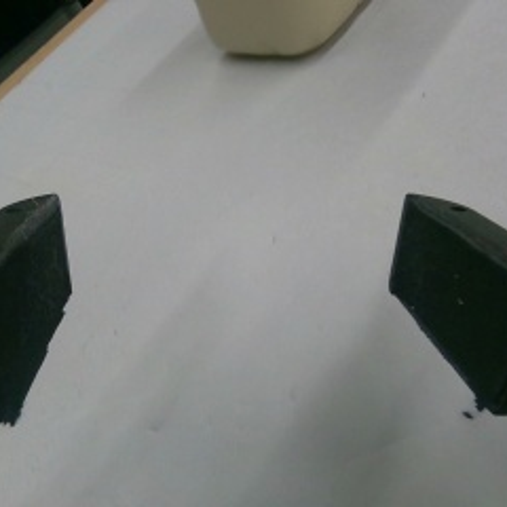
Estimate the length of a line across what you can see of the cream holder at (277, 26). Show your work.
Physical size ≈ 7.2 cm
Edge pixels: (205, 28), (341, 28)
Apparent size = 341 - 205 = 136 px
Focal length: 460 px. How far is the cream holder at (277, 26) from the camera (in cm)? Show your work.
Distance from the camera = focal length × physical size / apparent size = 460 × 7.2 / 136 = 24.4 cm
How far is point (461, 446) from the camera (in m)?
0.111
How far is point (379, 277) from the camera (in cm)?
14.8
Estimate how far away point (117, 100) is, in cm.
30.4
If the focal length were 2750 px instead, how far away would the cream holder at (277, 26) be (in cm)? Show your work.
Distance from the camera = focal length × physical size / apparent size = 2750 × 7.2 / 136 = 145.6 cm
